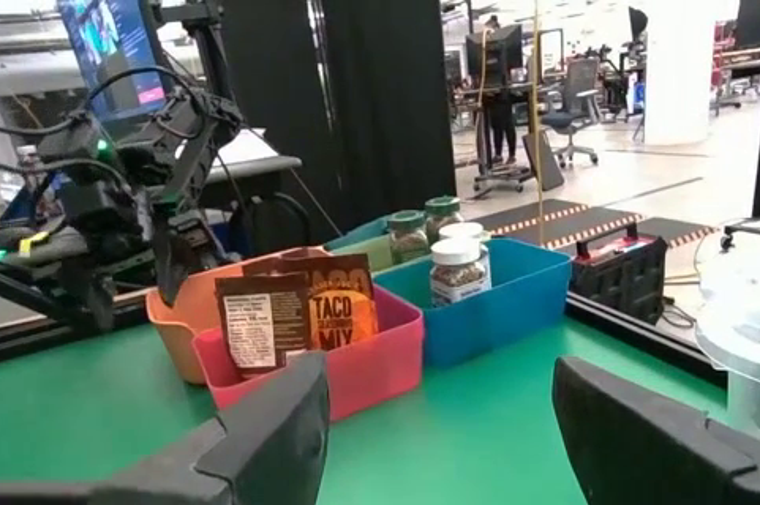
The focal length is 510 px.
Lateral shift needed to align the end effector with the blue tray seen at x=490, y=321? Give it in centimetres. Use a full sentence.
The left-right offset of the blue tray seen at x=490, y=321 with respect to the end effector is 7.5 cm right.
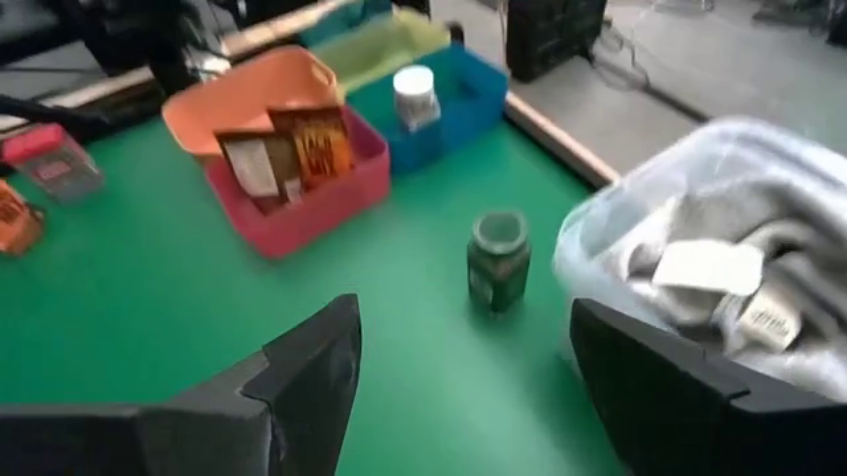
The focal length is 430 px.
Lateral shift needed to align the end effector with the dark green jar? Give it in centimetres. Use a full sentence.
The left-right offset of the dark green jar with respect to the end effector is 4.1 cm right.
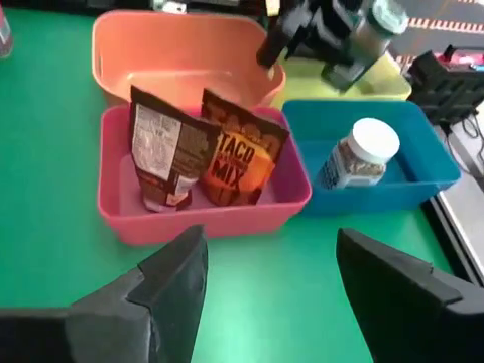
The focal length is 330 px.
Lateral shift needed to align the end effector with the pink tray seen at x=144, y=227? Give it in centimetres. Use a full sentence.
The left-right offset of the pink tray seen at x=144, y=227 with respect to the end effector is 9.5 cm left.
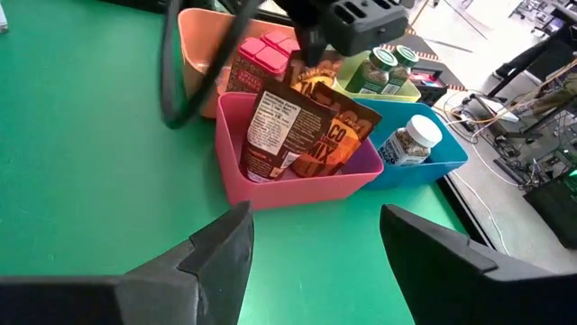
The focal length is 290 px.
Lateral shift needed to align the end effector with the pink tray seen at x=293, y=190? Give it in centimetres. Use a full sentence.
The left-right offset of the pink tray seen at x=293, y=190 with respect to the end effector is 1.1 cm left.
